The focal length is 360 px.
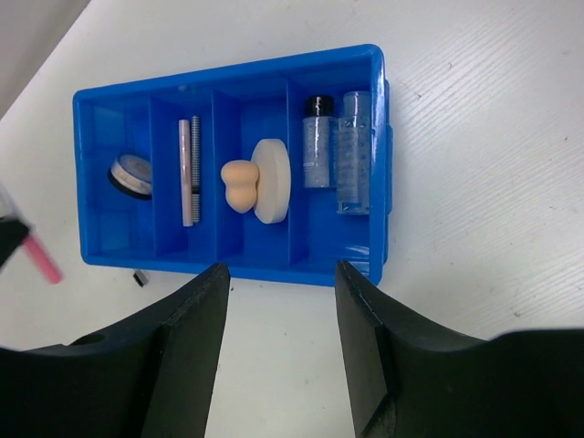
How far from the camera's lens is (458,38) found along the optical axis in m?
0.333

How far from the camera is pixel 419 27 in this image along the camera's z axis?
34.5 centimetres

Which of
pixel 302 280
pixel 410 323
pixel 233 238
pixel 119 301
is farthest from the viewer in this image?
pixel 119 301

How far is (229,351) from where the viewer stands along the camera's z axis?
1.479 ft

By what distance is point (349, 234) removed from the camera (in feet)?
1.247

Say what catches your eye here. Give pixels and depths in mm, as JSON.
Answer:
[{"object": "silver-black round compact", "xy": [130, 174], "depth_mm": 412}, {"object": "white comb-like stick", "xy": [195, 155], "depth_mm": 429}, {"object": "tray", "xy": [229, 74], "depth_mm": 325}, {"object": "beige sponge", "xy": [239, 185], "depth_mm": 368}, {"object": "white round puff", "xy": [271, 179], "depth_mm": 346}]

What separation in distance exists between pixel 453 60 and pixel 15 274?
27.93 inches

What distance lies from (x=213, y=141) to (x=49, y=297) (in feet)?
1.370

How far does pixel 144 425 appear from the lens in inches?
2.68

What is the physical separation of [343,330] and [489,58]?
319 mm

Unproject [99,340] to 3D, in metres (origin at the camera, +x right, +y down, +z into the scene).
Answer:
(-0.039, 0.024, 0.072)

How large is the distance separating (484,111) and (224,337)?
380 mm

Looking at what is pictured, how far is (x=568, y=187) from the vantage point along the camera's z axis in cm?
31.1

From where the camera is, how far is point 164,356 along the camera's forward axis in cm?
7.5

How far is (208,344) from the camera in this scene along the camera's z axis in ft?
0.366

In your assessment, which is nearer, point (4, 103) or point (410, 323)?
point (410, 323)

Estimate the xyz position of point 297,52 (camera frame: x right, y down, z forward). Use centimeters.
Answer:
(0.4, -18.4, 39.0)

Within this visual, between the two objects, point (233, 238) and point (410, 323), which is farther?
point (233, 238)
